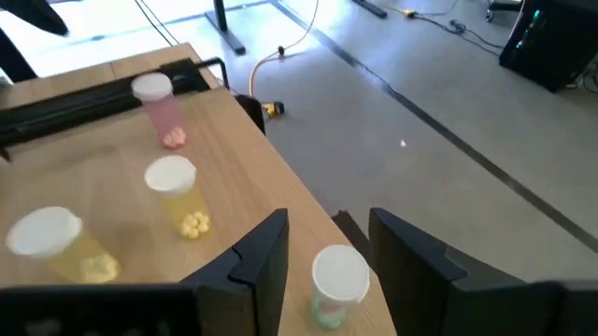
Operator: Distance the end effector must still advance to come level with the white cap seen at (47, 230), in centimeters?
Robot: 3.0 cm
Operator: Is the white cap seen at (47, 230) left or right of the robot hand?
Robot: left
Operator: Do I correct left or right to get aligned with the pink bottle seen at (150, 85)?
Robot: left
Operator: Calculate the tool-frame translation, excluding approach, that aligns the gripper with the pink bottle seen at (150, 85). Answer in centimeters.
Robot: left by 12.5 cm, up by 3.5 cm
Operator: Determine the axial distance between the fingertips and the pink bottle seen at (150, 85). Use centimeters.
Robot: 13.5 cm
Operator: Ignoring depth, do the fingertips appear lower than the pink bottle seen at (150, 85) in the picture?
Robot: yes
